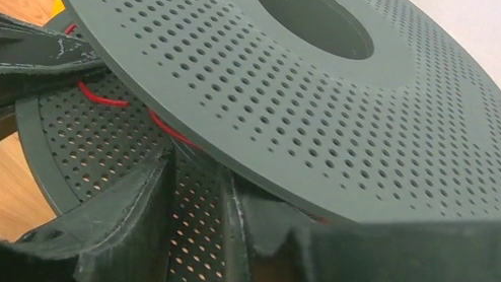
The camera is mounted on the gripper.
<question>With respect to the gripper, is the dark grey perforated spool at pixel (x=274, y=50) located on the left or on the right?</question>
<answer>Right.</answer>
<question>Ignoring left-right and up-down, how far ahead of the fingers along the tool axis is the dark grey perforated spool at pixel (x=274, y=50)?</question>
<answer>1.1 centimetres.</answer>
